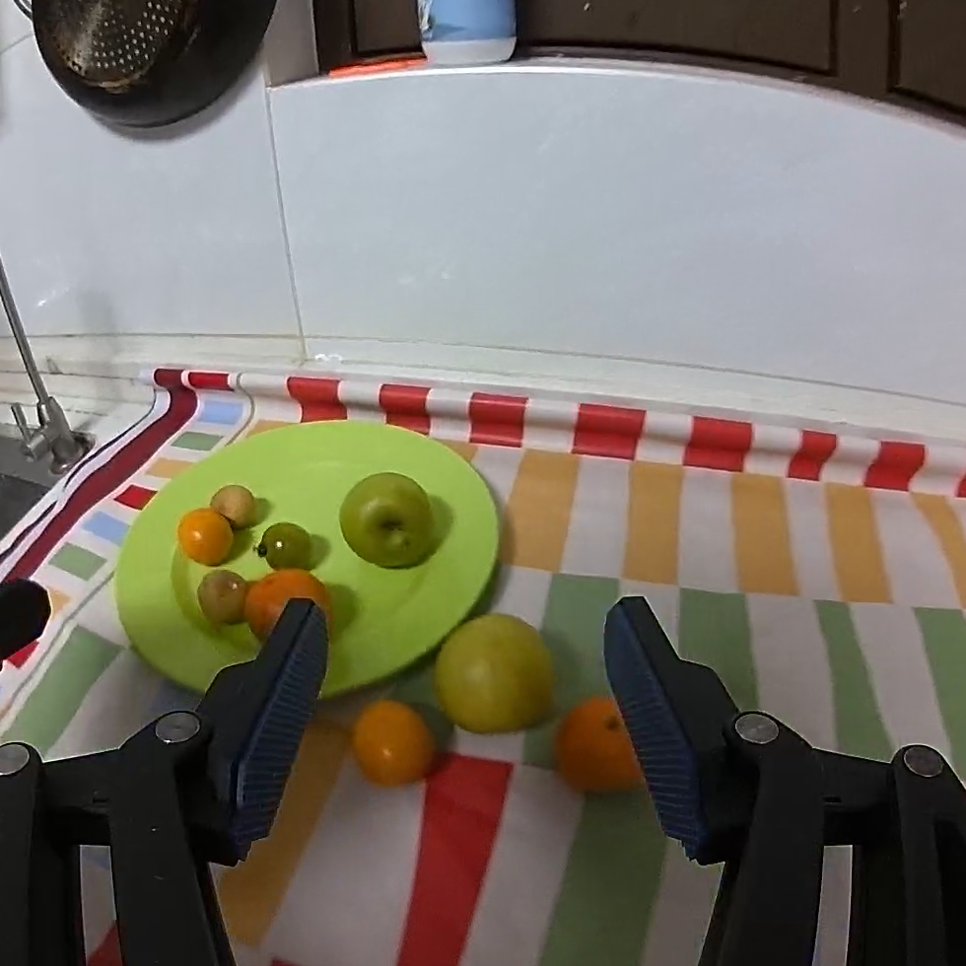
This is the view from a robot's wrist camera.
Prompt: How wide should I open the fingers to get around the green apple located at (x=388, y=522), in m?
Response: 0.05

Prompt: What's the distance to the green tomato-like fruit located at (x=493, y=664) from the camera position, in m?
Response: 0.22

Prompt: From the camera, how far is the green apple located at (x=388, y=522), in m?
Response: 0.30

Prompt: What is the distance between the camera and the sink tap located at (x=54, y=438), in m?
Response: 0.43

